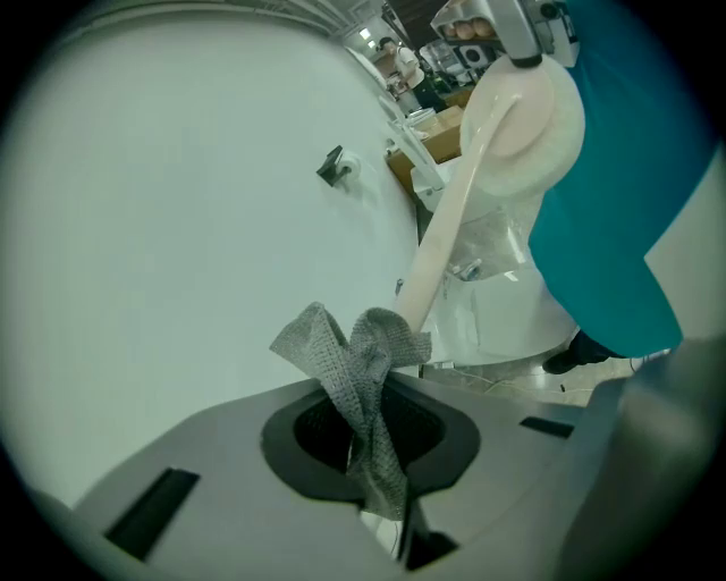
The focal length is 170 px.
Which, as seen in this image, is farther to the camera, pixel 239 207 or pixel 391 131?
pixel 391 131

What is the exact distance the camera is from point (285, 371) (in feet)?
1.38

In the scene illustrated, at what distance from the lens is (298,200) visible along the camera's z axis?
55.9cm

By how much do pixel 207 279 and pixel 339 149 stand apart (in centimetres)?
75.8

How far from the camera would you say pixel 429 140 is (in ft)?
3.42

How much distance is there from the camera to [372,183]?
1029 mm

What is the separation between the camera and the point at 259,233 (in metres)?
0.43

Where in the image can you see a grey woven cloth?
(357, 358)

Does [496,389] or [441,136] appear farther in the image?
[441,136]

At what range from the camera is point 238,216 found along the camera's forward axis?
0.39m

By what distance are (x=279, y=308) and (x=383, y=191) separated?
42.98 inches

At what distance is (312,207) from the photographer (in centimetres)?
60.4

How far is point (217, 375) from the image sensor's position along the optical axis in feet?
0.95

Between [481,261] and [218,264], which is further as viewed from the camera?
[481,261]

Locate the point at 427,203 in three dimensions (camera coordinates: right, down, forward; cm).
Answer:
(50.3, -65.3, 119.7)

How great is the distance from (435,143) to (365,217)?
3.170 feet

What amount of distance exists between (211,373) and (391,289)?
0.86 metres

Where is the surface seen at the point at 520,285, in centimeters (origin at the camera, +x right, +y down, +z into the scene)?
(67.2, -1.1, 57.5)
